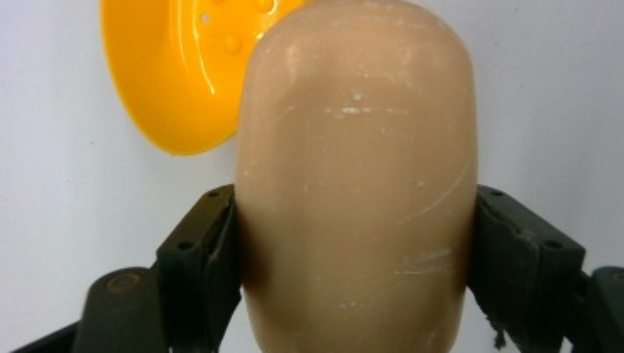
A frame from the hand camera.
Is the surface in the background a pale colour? Yes, the background surface is pale.
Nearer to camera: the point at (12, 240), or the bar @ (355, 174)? bar @ (355, 174)
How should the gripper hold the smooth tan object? Grip it firmly but gently by its sides, since its smooth surface may be slippery.
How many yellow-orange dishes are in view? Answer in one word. One
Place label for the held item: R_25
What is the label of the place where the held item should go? R_25
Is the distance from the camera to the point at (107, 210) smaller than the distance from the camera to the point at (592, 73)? No.
